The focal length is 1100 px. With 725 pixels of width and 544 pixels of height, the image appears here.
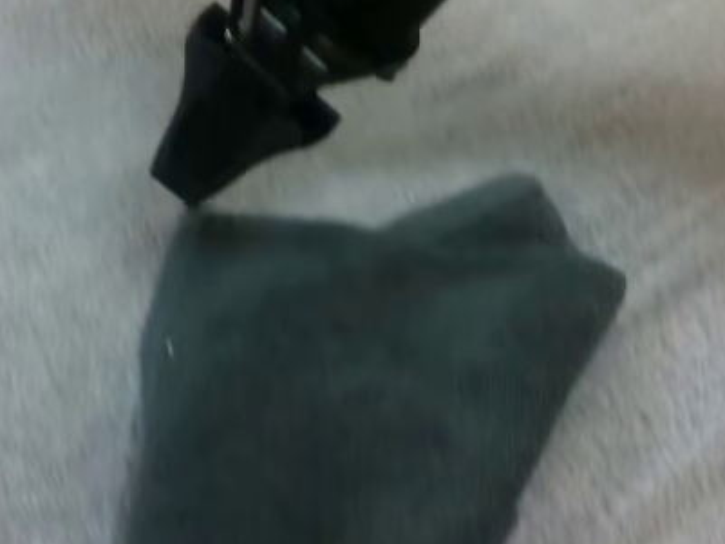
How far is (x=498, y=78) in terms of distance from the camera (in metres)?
0.470

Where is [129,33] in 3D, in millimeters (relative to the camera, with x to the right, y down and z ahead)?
(-91, -94, 446)

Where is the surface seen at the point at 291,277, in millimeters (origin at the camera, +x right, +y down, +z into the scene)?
(-24, 2, 379)

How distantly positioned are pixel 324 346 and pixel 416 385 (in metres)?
0.033

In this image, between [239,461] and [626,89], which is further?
[626,89]

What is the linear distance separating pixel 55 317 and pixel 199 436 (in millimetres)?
73

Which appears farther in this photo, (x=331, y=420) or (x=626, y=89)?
(x=626, y=89)

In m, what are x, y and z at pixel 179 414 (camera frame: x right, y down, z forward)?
(-0.057, 0.045, 0.350)

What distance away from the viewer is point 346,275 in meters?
0.383

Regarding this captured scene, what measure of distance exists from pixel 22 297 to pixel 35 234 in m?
0.025

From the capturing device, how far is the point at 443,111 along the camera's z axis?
455mm

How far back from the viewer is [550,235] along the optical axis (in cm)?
41.5

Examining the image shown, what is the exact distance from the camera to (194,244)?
39.0 centimetres

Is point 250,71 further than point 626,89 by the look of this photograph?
No

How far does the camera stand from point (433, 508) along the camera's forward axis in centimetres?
34.1

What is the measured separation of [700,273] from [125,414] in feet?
0.751

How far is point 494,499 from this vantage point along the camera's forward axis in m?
0.350

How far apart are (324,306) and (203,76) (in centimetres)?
8.5

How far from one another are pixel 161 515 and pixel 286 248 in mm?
104

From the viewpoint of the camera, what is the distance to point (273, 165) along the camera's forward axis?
428 millimetres

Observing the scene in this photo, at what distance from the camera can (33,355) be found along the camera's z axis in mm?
372
